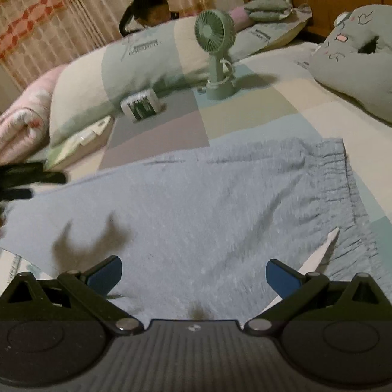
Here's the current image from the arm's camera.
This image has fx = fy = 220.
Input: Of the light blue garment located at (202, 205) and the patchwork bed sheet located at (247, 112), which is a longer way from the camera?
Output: The patchwork bed sheet.
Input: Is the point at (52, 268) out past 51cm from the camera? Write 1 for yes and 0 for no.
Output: 0
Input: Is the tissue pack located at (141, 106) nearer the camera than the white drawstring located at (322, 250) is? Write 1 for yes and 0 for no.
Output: 0
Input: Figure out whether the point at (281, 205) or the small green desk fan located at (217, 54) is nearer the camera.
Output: The point at (281, 205).
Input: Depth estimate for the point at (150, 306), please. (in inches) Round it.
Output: 8in.
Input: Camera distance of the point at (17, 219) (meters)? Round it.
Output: 0.48m.
